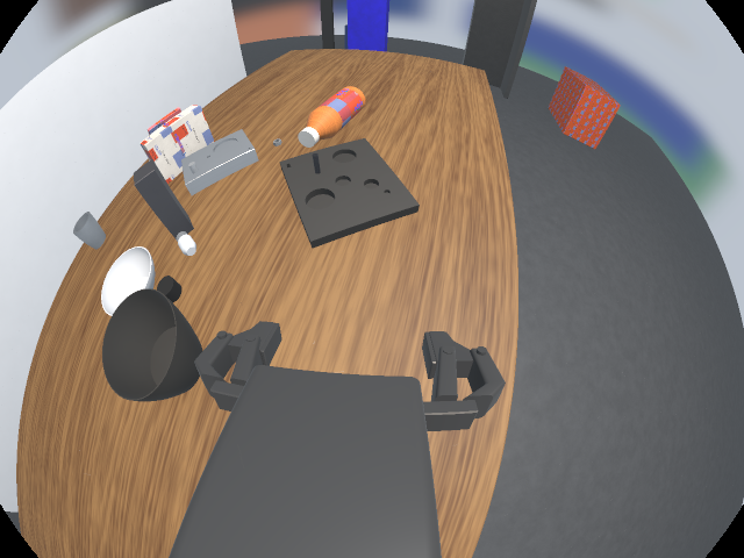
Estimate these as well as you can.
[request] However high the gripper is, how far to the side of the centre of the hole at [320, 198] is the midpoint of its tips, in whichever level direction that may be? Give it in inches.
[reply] About 8.2 inches.
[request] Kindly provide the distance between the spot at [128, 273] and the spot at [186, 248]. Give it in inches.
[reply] About 4.2 inches.
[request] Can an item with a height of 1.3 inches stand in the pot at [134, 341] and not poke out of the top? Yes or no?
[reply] Yes.
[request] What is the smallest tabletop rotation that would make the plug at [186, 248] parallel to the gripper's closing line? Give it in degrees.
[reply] About 38 degrees.
